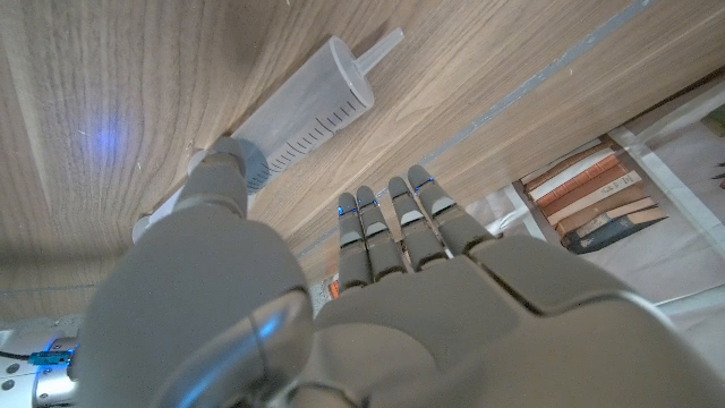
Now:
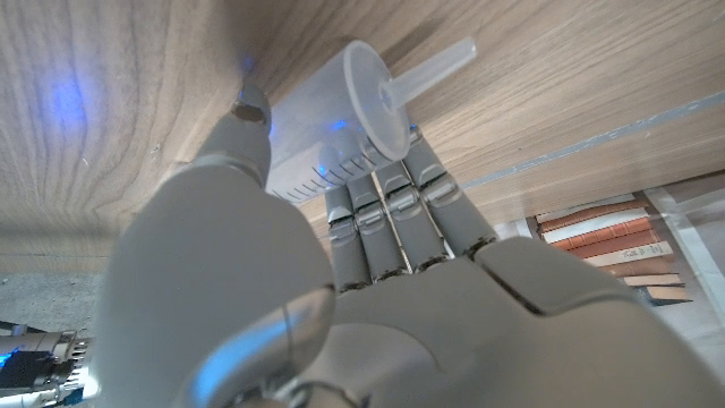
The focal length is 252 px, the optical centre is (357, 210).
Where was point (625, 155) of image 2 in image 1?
[566, 96]
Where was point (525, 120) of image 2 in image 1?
[461, 74]
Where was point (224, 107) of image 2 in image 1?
[236, 99]
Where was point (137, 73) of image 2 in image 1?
[179, 79]
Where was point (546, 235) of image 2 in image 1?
[532, 193]
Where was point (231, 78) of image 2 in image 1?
[240, 72]
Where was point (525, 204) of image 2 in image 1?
[504, 165]
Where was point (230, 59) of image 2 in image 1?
[238, 58]
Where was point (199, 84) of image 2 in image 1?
[219, 81]
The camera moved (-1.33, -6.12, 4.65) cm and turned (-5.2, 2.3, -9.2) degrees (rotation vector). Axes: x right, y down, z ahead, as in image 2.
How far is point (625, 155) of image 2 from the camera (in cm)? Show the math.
In image 1: (566, 96)
Lens distortion: small, but non-square pixels can throw off triangulation
Estimated depth: about 25.3 cm
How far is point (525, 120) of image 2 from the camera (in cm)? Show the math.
In image 1: (461, 74)
Lens distortion: small, but non-square pixels can throw off triangulation
Estimated depth: about 18.0 cm
